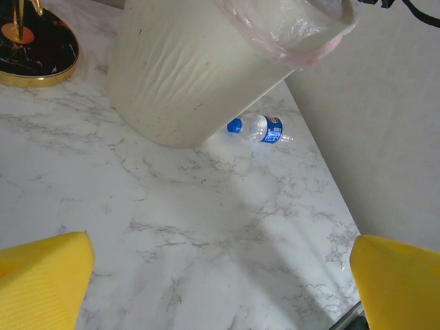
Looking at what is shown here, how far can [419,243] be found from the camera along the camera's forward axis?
64.0 centimetres

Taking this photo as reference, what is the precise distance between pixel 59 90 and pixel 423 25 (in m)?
0.74

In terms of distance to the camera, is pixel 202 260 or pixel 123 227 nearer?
pixel 123 227

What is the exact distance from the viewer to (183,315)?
1.140 ft

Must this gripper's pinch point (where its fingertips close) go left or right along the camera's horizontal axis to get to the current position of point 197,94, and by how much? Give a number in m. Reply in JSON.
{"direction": "left", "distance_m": 0.028}

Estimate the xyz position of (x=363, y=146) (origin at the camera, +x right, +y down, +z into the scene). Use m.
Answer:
(0.385, -0.045, 0.710)

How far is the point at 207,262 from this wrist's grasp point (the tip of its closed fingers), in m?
0.33

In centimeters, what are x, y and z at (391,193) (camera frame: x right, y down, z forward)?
(43.3, 7.6, 67.0)

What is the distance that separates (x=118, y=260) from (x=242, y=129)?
336mm

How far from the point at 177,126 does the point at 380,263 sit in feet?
1.14

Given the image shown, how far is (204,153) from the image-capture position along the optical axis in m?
0.49

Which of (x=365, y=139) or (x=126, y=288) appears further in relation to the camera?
(x=365, y=139)

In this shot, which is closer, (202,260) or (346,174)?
(202,260)

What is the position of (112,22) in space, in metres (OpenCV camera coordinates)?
(-0.205, -0.272, 0.513)

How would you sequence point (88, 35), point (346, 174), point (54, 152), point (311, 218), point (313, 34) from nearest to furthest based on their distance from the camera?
1. point (313, 34)
2. point (54, 152)
3. point (88, 35)
4. point (311, 218)
5. point (346, 174)

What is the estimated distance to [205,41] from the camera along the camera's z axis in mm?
271

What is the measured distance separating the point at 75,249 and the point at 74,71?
16.10 inches

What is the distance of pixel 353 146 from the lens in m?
0.73

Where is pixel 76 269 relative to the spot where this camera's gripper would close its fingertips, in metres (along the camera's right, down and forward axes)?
(-0.047, 0.004, -0.009)

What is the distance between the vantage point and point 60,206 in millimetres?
324

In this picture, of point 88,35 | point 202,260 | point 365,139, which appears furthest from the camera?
point 365,139

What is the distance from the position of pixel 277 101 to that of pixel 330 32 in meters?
0.49

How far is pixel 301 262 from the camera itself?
0.51m

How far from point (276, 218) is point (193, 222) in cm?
18.8

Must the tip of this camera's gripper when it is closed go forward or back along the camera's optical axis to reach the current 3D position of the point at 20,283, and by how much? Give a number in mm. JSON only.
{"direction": "back", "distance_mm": 32}

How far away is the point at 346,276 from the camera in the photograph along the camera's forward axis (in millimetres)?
566

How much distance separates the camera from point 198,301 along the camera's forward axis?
0.37 metres
